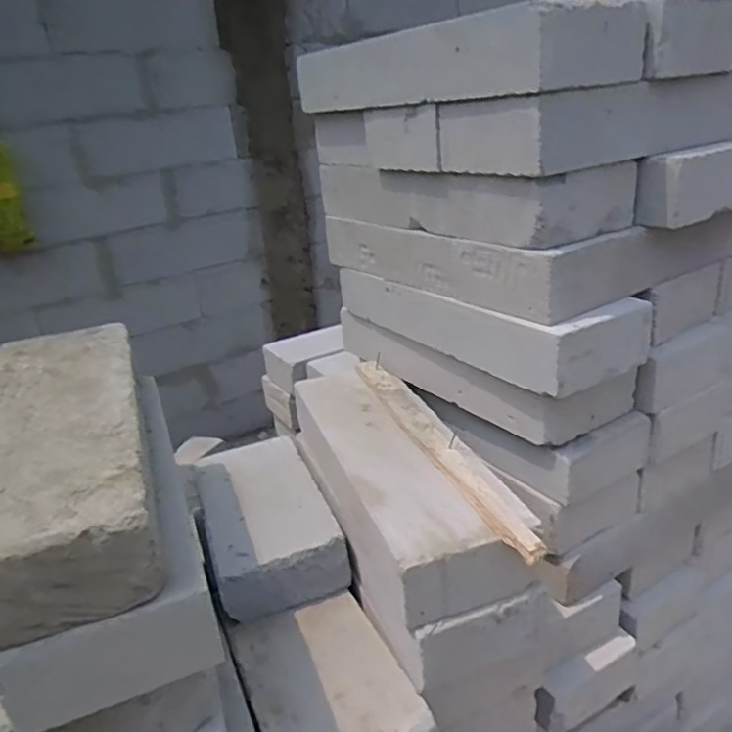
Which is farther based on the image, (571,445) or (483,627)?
(571,445)

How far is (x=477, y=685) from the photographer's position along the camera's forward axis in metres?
0.878

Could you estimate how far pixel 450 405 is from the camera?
1.165 m

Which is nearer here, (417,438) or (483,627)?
(483,627)

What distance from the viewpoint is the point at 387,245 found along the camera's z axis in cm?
117.4

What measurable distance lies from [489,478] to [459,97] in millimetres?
535

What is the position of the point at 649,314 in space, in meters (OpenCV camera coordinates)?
(0.418, -0.076, 0.948)

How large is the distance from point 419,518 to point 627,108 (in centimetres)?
61.8

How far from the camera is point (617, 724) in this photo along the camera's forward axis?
1.261 m

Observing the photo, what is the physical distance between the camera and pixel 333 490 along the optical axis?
1076 mm

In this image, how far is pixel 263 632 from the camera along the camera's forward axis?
0.958 m

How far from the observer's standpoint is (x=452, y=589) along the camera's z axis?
2.636 feet

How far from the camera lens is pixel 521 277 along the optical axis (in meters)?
0.911

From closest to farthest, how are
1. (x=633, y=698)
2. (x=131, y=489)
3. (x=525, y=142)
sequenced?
1. (x=131, y=489)
2. (x=525, y=142)
3. (x=633, y=698)

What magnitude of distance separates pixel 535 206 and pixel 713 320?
51.1 cm

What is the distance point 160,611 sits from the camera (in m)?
0.622

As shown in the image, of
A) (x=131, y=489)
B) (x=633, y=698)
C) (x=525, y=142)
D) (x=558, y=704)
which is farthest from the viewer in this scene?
(x=633, y=698)

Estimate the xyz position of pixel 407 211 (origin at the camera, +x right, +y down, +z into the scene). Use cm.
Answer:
(7.1, -26.2, 109.2)

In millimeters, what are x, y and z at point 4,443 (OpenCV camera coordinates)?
(-415, 89, 737)

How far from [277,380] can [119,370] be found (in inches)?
37.22

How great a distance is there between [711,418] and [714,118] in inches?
20.23

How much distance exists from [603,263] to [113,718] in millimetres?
821

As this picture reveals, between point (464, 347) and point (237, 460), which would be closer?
point (464, 347)
